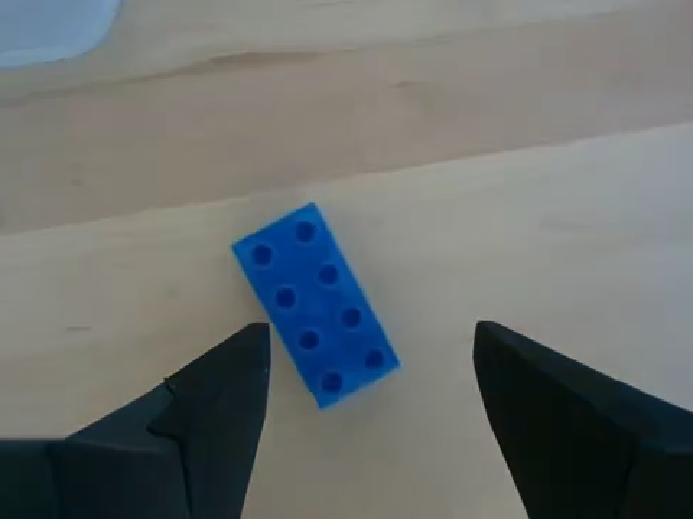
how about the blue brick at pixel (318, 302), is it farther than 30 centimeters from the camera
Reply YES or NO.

NO

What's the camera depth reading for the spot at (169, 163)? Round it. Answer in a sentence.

The distance from the camera to the spot at (169, 163) comes out to 17 centimeters.

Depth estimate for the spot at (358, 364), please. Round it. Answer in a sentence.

From the viewpoint of this photo, the spot at (358, 364) is 16 centimeters away.

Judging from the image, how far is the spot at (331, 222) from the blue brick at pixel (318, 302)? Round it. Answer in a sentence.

The real-world distance between the spot at (331, 222) and the blue brick at pixel (318, 302) is approximately 4 centimeters.

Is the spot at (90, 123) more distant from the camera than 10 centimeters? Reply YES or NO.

YES

